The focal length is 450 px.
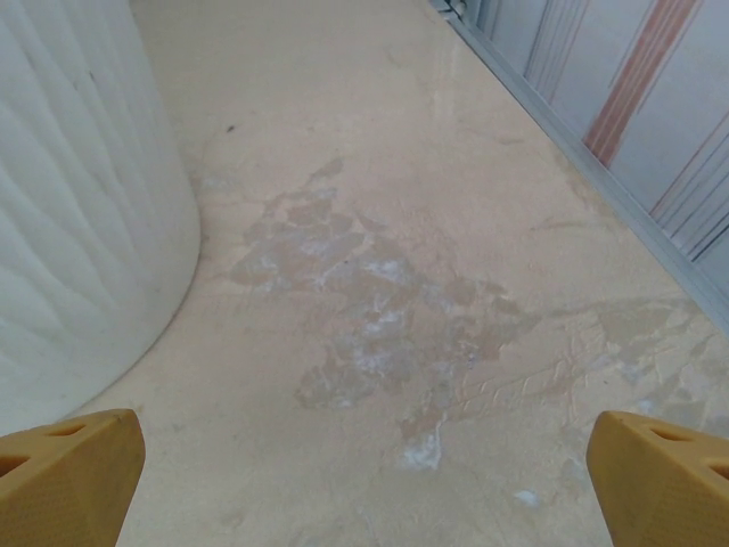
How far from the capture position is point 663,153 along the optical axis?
1.047 ft

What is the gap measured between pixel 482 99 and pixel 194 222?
239 millimetres

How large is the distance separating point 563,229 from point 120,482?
26.6cm

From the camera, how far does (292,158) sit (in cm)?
31.4

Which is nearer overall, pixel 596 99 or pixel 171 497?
pixel 171 497

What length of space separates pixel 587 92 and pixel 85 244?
38.5 centimetres

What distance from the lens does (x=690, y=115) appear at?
0.961 feet

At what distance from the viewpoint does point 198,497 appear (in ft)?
0.635

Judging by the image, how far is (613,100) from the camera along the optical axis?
349 mm

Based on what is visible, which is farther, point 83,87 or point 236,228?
point 236,228

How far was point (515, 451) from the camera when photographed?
0.204 m

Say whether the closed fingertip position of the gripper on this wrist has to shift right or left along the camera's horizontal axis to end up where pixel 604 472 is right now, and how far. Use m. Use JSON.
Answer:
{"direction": "right", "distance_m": 0.047}

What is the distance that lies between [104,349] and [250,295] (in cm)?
7.8

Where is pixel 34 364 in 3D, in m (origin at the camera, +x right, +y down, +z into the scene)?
(-0.124, 0.035, 0.168)

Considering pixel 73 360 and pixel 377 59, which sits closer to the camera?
pixel 73 360

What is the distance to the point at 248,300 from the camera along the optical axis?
24.9cm

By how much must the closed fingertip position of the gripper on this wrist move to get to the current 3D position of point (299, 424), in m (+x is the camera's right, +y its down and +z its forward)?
(-0.030, 0.039, 0.117)

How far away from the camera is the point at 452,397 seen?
21.8cm

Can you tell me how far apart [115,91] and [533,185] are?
24.7cm

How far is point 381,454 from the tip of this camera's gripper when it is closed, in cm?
12.0

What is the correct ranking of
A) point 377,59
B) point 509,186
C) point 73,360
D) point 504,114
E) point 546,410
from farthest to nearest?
1. point 377,59
2. point 504,114
3. point 509,186
4. point 546,410
5. point 73,360

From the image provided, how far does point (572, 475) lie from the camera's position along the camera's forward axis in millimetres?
198

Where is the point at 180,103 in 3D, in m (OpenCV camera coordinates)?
(-0.143, -0.132, 0.351)

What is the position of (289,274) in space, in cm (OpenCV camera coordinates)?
(-4.1, 0.2, 25.9)

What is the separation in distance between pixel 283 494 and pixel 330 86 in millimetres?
300

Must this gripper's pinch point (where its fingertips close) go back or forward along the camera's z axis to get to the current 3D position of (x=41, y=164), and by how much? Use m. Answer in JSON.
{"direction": "forward", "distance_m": 0.043}

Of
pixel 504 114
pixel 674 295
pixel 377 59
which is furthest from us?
pixel 377 59
